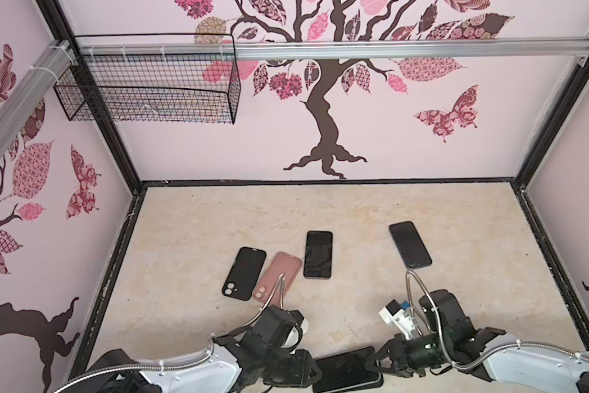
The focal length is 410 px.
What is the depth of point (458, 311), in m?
0.717
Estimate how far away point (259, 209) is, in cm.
117.1
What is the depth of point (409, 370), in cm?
75.2
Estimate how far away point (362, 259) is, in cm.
106.4
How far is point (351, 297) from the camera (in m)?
0.991
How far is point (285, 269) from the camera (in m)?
1.040
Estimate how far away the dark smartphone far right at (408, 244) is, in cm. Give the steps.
Physical size ≈ 14.5 cm
Opposite edges: (397, 221), (420, 267)
Size in the image = √((420 - 397)² + (267 - 221)²) = 51 px
Depth = focal length × physical size / size in the image = 410 × 14.5 / 51 = 116.6 cm
